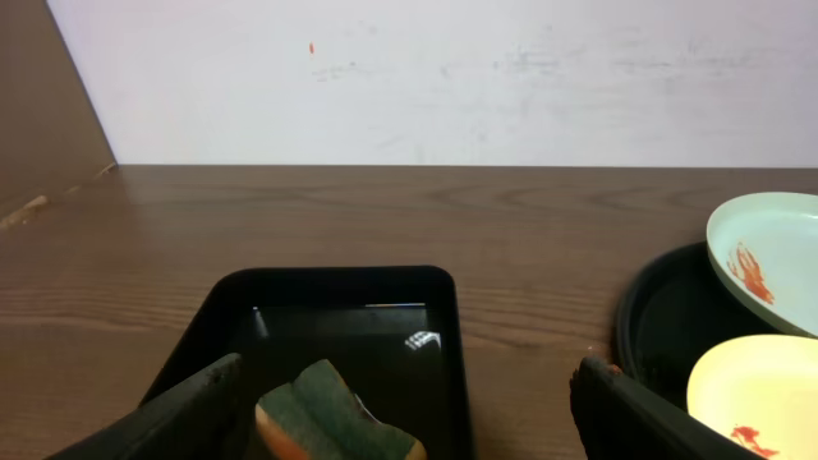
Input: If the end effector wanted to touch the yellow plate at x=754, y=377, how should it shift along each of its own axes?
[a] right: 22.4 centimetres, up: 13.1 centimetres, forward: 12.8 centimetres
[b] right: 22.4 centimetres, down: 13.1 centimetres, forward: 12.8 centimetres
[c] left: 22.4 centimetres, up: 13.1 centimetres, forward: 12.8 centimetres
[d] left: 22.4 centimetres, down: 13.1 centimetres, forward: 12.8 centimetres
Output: [b] right: 22.4 centimetres, down: 13.1 centimetres, forward: 12.8 centimetres
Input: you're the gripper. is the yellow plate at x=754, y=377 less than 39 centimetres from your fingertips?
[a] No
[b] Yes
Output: [b] Yes
